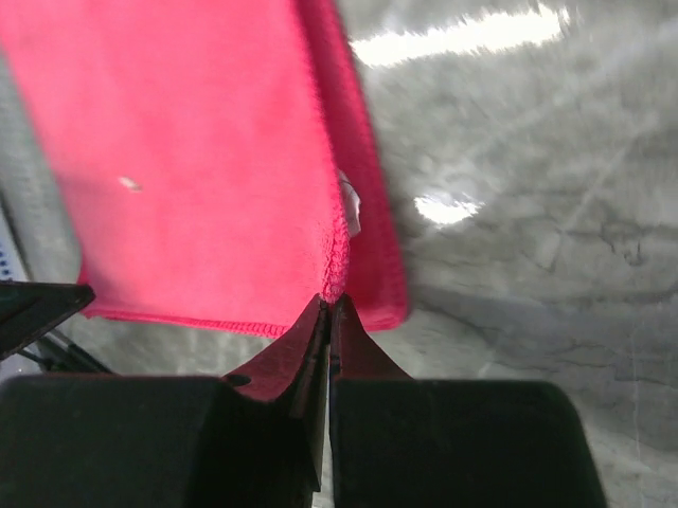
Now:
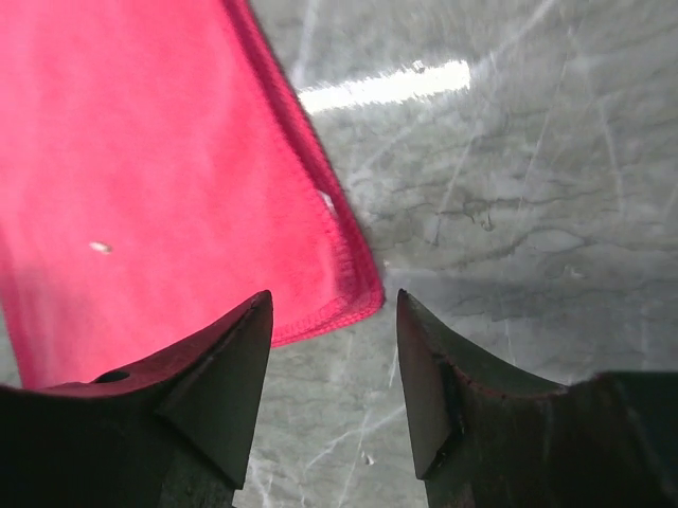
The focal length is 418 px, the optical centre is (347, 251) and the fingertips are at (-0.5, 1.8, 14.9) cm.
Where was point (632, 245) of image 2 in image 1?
out of view
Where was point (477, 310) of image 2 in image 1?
[595, 362]
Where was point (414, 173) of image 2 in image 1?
[536, 174]
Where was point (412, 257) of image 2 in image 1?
[514, 281]
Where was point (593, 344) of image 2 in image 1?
out of view
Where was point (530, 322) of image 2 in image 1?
[673, 392]
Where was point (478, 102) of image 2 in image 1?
[656, 83]
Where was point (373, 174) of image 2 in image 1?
[476, 169]
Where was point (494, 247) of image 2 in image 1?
[638, 288]
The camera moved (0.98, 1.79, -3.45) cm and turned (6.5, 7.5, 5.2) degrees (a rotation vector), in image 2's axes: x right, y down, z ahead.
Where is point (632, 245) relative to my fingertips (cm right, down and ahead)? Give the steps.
In image 1: out of view, so can't triangulate
Depth by eye ≈ 13.1 cm
Right of the camera ≈ 9.1 cm
Down from the camera ≈ -0.2 cm
From the fingertips = (right, down, depth) - fingertips = (9.1, -0.2, 13.1) - (-0.5, 1.8, 14.9) = (9.6, -2.0, -1.8) cm
Between the fingers? no
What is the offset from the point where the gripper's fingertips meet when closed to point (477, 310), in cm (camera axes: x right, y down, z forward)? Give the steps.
In image 1: (595, 362)
Lens distortion: small
Without the rotation = (595, 362) rotated by (-6.5, -7.5, -5.2) degrees = (543, 385)
Parallax in y = 385 - 310 = 75 px
Pixels from centre = 385 - 251 = 134 px
Depth = (focal length × move down - pixels from centre × move ahead) / parallax = (418 × 1.79 - 134 × (-3.45)) / 75 = (748.22 - (-462.3)) / 75 = 1210.52 / 75 = 16.1 cm
Right of the camera = (x - centre x) × depth / focal length = (477 - 347) × 16.1 / 418 = 5.0 cm
Down from the camera = (y - centre y) × depth / focal length = (310 - 251) × 16.1 / 418 = 2.3 cm
From the fingertips = (right, down, depth) - fingertips = (5.0, 2.3, 16.1) - (-0.5, 1.8, 14.9) = (5.5, 0.5, 1.2) cm
Between the fingers? no
